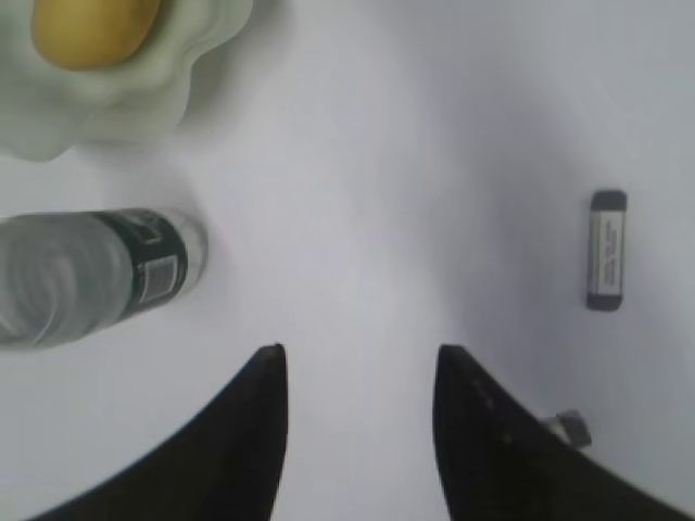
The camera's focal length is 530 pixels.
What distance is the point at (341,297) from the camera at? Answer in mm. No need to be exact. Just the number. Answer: 312
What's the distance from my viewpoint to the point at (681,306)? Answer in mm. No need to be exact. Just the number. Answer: 283
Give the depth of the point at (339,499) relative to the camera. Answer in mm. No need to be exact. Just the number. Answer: 326
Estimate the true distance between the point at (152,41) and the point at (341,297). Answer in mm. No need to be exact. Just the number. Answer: 182
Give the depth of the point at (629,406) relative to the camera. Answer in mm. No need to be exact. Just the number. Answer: 292
